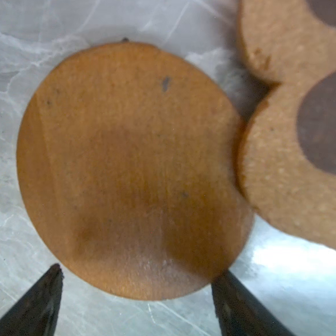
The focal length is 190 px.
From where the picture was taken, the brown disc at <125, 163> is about 8 centimeters away.
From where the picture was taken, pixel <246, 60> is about 7 centimeters away.
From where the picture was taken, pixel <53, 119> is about 8 centimeters away.
